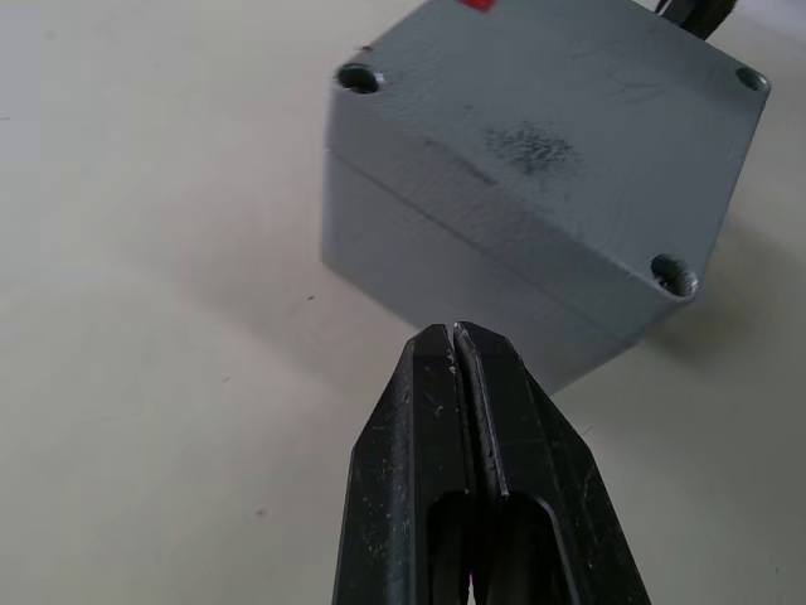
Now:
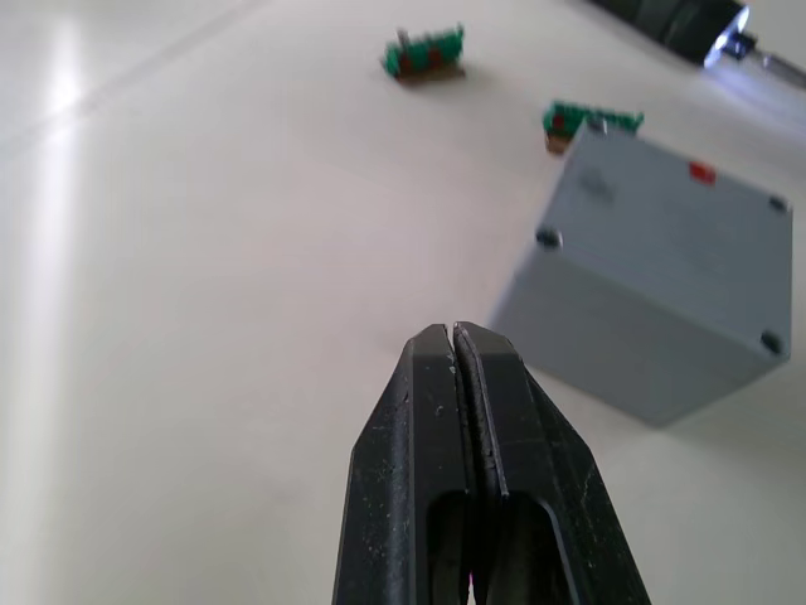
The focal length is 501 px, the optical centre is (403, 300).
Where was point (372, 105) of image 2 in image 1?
out of view
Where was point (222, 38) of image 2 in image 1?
out of view
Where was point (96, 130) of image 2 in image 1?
out of view
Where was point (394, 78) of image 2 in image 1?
out of view
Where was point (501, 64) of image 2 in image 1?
out of view
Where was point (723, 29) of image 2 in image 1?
out of view
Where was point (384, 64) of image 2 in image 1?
out of view
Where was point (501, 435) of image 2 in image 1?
on the gripper
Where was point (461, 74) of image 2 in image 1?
out of view
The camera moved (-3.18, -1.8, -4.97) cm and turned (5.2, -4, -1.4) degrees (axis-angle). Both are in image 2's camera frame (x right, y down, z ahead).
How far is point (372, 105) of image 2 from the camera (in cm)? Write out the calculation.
In image 1: out of view, so can't triangulate
Depth by eye ≈ 25.7 cm
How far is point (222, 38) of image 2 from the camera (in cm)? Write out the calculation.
In image 1: out of view, so can't triangulate
Depth by eye ≈ 27.2 cm
